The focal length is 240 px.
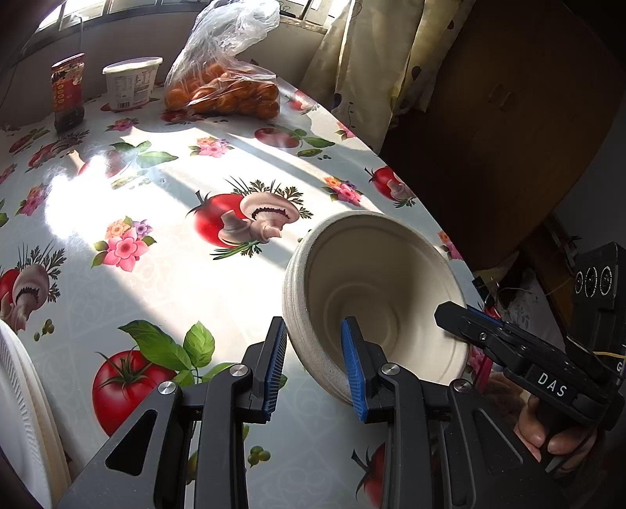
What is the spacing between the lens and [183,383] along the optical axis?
4.59 inches

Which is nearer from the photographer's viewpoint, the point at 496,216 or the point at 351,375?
the point at 351,375

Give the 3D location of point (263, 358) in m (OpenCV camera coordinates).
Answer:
(-0.019, 0.037, 0.087)

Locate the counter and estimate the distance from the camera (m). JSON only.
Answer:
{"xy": [137, 274], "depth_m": 0.142}

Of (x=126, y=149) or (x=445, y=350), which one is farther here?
(x=126, y=149)

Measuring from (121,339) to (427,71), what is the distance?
108.2 cm

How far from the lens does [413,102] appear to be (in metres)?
0.753

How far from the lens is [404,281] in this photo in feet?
0.589

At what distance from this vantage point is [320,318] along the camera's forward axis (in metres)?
0.154

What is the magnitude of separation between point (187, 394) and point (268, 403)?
0.029m

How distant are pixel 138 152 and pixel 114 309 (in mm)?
203

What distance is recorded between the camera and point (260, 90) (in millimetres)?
315

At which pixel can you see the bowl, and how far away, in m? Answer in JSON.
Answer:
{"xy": [375, 282], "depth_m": 0.182}

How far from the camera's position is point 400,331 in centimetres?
17.3

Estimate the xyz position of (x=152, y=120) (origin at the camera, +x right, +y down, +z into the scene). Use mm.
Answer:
(-245, -220, 262)

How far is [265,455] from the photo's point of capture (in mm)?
107

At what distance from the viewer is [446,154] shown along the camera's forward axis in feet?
2.507

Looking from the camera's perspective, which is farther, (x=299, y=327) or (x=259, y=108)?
(x=259, y=108)

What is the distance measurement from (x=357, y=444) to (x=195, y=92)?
0.473m
